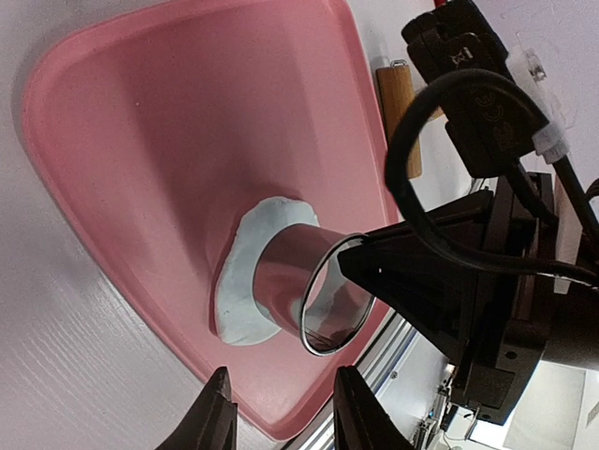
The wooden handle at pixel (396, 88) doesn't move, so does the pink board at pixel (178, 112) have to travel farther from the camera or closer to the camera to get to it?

farther

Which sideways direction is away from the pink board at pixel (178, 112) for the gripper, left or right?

right

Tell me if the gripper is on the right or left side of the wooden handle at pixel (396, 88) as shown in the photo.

left

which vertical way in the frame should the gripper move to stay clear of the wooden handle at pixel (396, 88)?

down

